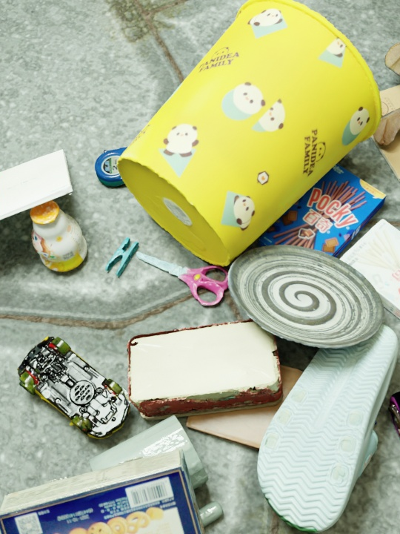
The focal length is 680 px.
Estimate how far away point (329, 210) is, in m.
0.859
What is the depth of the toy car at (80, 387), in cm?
79.3
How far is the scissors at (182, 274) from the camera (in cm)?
86.8
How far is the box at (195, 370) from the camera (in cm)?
75.6
